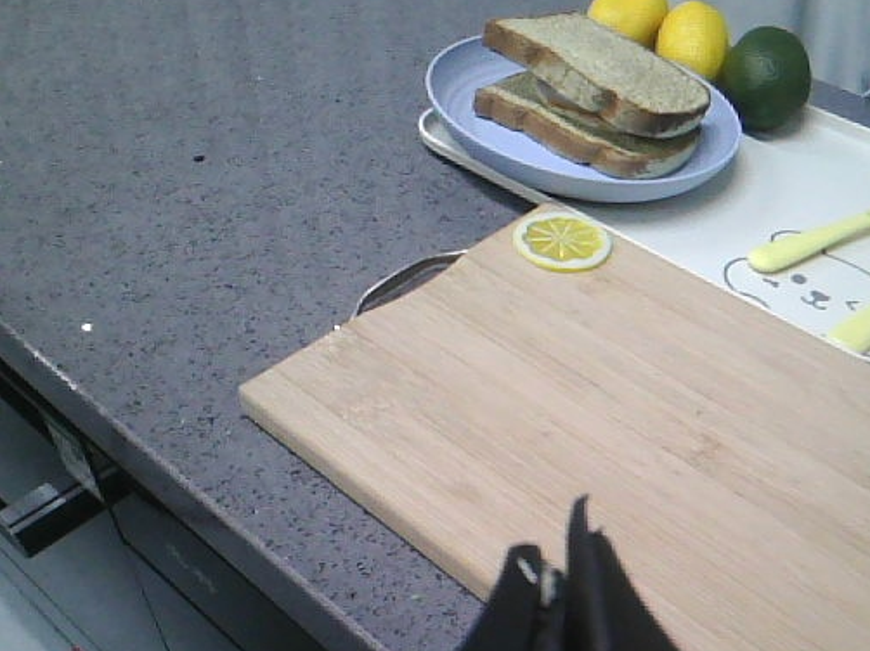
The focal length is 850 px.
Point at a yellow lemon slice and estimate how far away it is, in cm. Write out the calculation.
Position in the image: (562, 239)
Endpoints: (514, 229), (608, 254)
Span in the image = √((608 - 514)² + (254 - 229)²) = 97 px
Real span ≈ 5.8 cm
Distance from the camera = focal length · real span / span in the image = 850 · 5.8 / 97 = 50.8 cm
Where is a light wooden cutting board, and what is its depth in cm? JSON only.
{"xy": [690, 463], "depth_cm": 39.3}
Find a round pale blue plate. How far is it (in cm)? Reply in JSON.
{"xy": [467, 83], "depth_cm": 62.5}
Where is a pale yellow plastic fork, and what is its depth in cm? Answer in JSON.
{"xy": [836, 232], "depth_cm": 55.7}
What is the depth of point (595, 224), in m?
0.522
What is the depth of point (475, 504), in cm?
36.5
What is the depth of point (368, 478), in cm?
37.0
